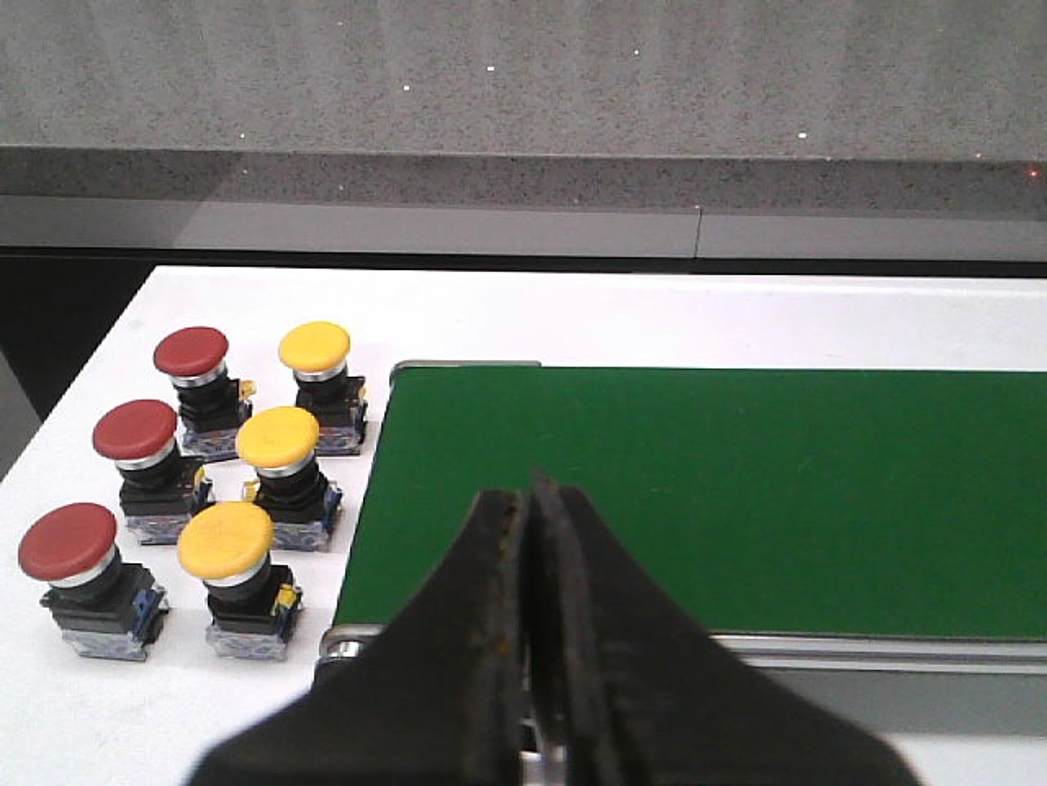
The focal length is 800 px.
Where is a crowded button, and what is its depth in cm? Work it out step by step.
Pixel: (277, 439)
Edges: (238, 439), (318, 439)
Apparent size = 318 - 238 = 80 px
Actual size ~ 3.7 cm
Depth = focal length * actual size / apparent size = 800 * 3.7 / 80 = 37.0 cm
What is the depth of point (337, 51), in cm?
70.4
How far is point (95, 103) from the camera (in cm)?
62.3
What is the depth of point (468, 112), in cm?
60.0
